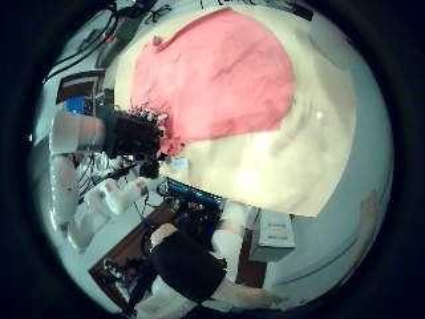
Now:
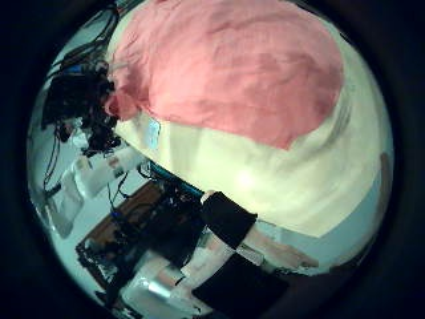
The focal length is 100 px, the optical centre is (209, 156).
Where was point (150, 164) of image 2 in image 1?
[168, 183]
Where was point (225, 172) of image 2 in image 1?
[225, 176]
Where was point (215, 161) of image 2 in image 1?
[218, 170]
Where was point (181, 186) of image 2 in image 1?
[197, 198]
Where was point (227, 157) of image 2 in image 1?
[225, 166]
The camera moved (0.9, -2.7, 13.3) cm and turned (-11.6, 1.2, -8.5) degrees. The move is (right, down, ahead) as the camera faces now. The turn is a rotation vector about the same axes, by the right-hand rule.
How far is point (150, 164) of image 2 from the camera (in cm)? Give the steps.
Same point in image 1: (168, 183)
Lens distortion: too large to triangulate
Depth ≈ 42.2 cm
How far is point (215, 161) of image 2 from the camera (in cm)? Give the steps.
Same point in image 1: (218, 170)
Lens distortion: small
Corrected for the turn = (218, 170) rotated by (11.6, -1.2, 8.5) degrees = (215, 151)
Shift in y = 151 - 161 = -10 px
Pixels from centre = 151 - 156 = -5 px
Depth = (focal length * move down - pixels from centre * move ahead) / shift = (100 * (-2.7) - (-5) * 13.3) / (-10) = (-270 - (-66.5)) / (-10) = -203.5 / (-10) = 20.4 cm
